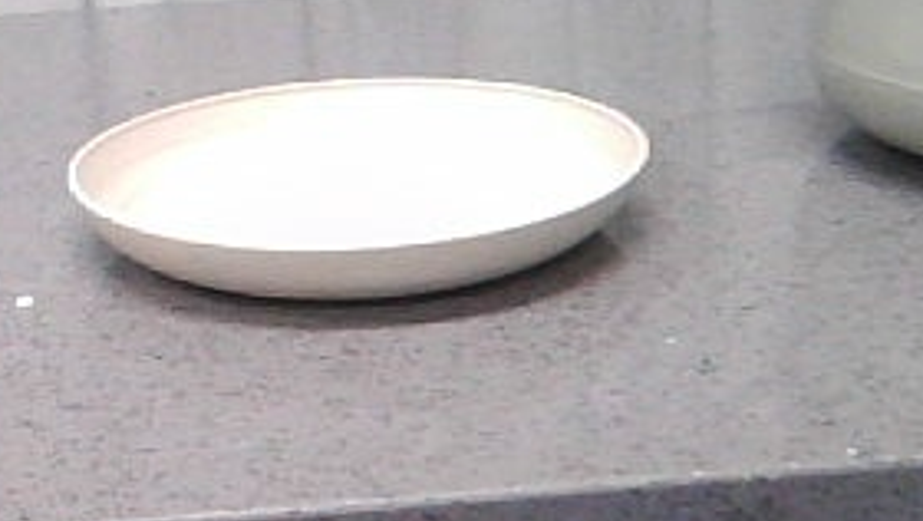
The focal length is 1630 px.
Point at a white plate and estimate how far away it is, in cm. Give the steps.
Pixel: (390, 183)
Edge pixels: (70, 189), (627, 189)
Size in pixels = 627 - 70 = 557 px
Physical size ~ 18.7 cm
Distance = focal length * physical size / size in pixels = 1630 * 18.7 / 557 = 54.7 cm
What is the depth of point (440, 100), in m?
0.63
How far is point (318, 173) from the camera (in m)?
0.61
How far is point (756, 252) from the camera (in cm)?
52.5
